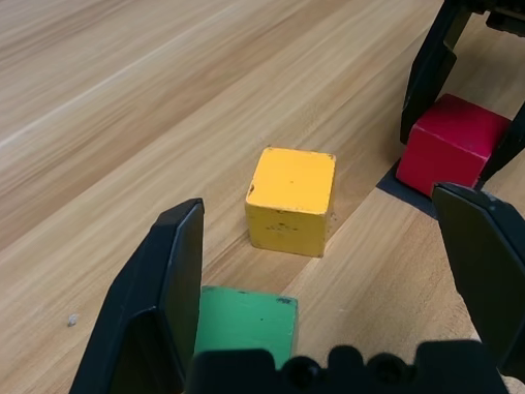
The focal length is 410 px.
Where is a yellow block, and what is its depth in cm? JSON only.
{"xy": [290, 191], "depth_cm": 20.1}
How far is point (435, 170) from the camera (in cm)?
22.5
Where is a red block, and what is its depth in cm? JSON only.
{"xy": [453, 140], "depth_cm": 21.0}
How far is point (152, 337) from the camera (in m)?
0.08
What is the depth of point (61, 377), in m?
0.19
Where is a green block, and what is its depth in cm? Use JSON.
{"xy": [240, 320], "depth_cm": 15.6}
